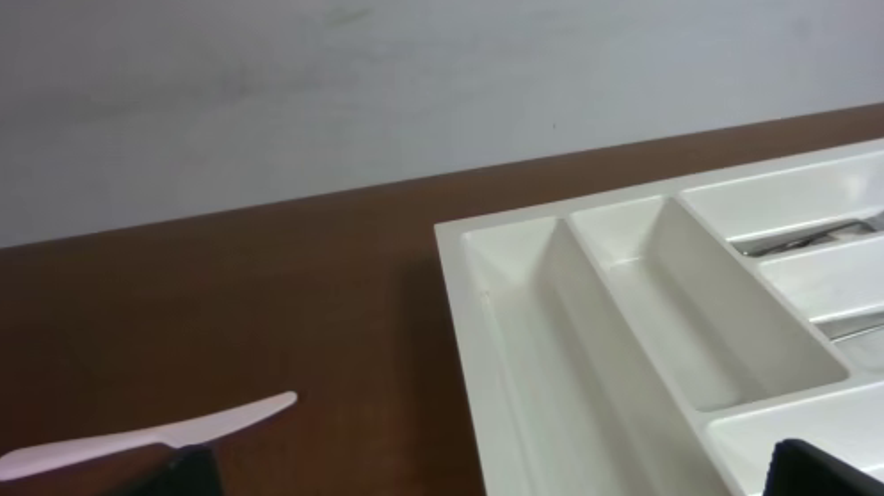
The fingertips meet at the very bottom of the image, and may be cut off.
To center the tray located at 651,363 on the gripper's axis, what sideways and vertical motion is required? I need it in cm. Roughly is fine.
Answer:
7 cm to the right, 9 cm down
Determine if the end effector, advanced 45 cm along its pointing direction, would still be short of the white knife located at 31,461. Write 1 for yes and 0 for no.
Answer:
0
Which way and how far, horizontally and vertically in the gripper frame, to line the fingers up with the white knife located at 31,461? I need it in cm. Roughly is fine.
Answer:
28 cm to the left, 18 cm down
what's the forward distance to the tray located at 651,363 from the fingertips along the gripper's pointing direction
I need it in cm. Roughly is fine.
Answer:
16 cm
